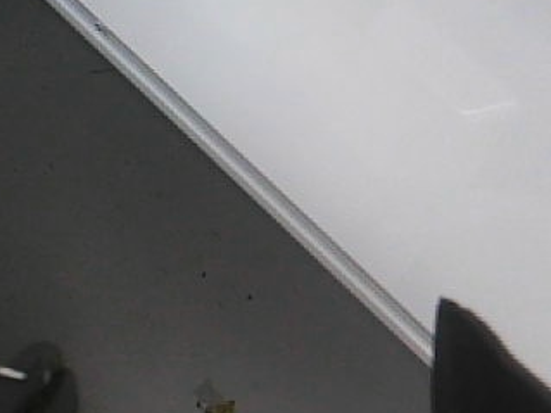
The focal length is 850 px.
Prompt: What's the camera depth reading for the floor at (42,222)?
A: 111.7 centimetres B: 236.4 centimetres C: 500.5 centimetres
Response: A

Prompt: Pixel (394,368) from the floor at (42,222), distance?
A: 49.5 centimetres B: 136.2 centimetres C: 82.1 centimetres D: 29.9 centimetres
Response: A

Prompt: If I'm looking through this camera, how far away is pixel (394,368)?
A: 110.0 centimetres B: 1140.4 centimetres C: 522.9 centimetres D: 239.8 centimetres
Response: A

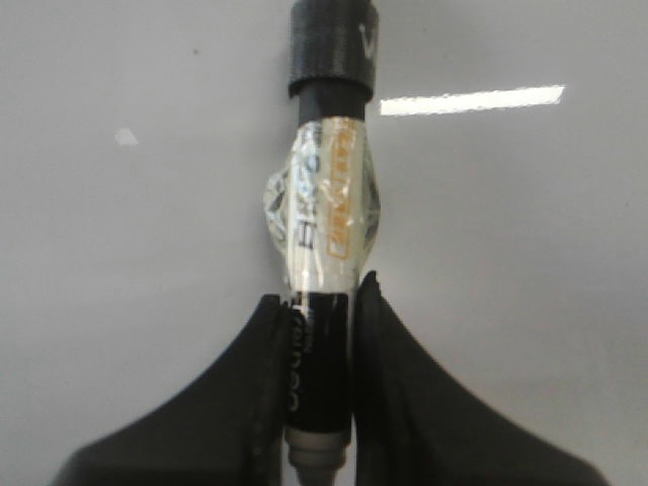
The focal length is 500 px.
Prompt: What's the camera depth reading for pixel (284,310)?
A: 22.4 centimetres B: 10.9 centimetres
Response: B

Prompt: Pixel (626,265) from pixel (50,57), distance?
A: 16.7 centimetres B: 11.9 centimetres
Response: A

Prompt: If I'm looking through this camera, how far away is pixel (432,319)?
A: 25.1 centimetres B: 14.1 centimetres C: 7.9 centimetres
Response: B

